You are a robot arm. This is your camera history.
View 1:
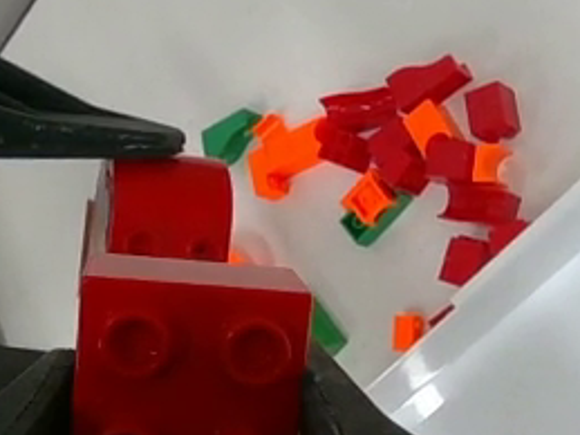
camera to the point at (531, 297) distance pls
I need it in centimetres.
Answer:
Somewhere near 36.0cm.
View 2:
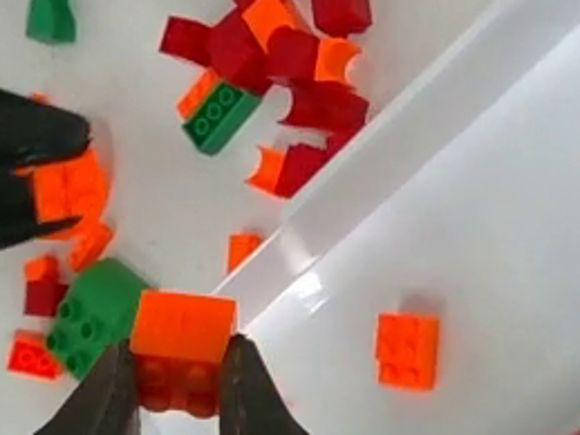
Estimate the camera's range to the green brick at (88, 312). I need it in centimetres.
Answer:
Approximately 36.7cm.
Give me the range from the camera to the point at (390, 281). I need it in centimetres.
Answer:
That's 30.8cm.
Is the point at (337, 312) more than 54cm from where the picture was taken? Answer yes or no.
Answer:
No
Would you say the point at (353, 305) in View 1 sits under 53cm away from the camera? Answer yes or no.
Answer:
Yes
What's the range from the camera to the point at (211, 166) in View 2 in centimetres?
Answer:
I'd estimate 36.5cm.
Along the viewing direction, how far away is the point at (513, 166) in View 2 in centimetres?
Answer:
The depth is 28.8cm.
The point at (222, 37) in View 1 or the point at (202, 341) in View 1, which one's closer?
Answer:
That's the point at (202, 341) in View 1.
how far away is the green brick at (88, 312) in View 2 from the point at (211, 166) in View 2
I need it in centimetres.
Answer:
My estimate is 8.0cm.
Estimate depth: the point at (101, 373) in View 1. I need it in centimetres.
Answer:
11.9cm, roughly.
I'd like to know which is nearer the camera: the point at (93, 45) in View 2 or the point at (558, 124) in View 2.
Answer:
The point at (558, 124) in View 2 sits closer.
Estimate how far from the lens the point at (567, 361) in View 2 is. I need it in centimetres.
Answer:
Roughly 27.1cm from the viewpoint.
